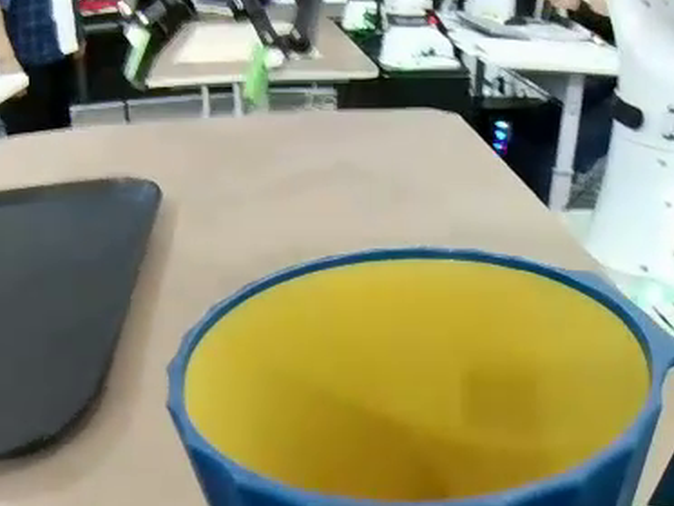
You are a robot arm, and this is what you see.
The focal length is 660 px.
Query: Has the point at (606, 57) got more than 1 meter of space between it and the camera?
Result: yes
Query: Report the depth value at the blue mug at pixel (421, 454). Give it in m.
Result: Along the camera's viewing axis, the blue mug at pixel (421, 454) is 0.140 meters out.
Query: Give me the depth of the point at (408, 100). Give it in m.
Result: The range from the camera to the point at (408, 100) is 1.739 meters.
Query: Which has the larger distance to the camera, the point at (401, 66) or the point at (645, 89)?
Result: Measured from the camera, the farther of the point at (401, 66) and the point at (645, 89) is the point at (401, 66).
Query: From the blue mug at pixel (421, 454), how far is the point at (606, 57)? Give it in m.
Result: The segment joining the blue mug at pixel (421, 454) and the point at (606, 57) has a length of 2.060 meters.
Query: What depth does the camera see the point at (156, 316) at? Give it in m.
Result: The camera is separated from the point at (156, 316) by 0.384 meters.
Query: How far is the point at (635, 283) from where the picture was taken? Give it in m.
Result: Judging by eye, the point at (635, 283) is 0.666 meters from the camera.
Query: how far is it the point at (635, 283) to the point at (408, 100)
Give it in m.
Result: A straight line from the point at (635, 283) to the point at (408, 100) would be 1.169 meters long.
